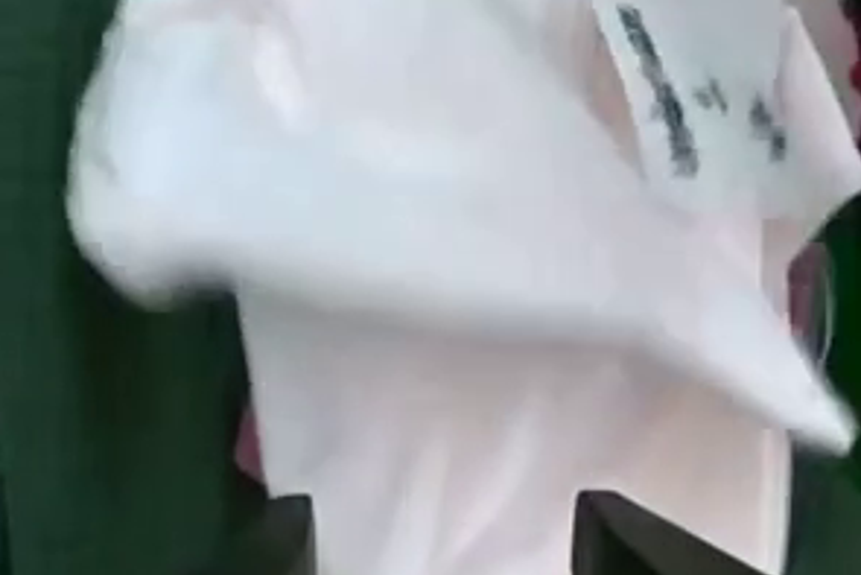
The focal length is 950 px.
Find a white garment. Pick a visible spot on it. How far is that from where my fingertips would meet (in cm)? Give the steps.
Where the fingertips would meet: pixel (445, 554), depth ~ 10.9 cm
White garment: pixel (369, 156), depth ~ 16.6 cm
Ahead = object depth - fingertip depth = 16.6 - 10.9 = 5.7 cm
Right of the fingertips ~ -0.8 cm
Down from the fingertips ~ -6.0 cm
Distance = sqrt(ahead**2 + right**2 + down**2) = sqrt(5.7**2 + (-0.8)**2 + (-6.0)**2) = 8.3 cm
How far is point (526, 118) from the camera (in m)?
0.172
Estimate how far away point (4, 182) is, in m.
0.178
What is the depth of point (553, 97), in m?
0.174
